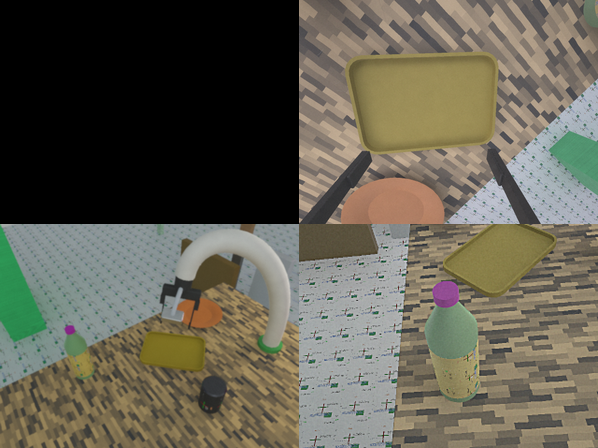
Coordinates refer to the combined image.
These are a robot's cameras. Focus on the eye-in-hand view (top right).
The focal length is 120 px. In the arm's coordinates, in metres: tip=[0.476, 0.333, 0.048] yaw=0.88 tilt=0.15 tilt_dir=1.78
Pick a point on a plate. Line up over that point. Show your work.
Plate: pixel (393, 203)
Where the gripper would land: (429, 111)
Offset right in the picture ≈ -0.085 m
Offset up in the picture ≈ -0.203 m
Picture right, in the arm's axes = (cos(yaw), sin(yaw)) = (cos(0.88), sin(0.88)) = (0.637, 0.771)
Picture up, in the arm's axes = (-sin(yaw), cos(yaw)) = (-0.771, 0.637)
Move = offset right × picture right + offset up × picture up = -0.085 × (0.637, 0.771) + (-0.203) × (-0.771, 0.637) = (0.102, -0.195) m
New position = tip + move = (0.476, 0.333) + (0.102, -0.195) = (0.578, 0.138) m
Length of the move = √(0.102² + (-0.195)²) = 0.220 m
Lined up before moving (within 0.02 m)? 0.220 ≥ 0.02, so no
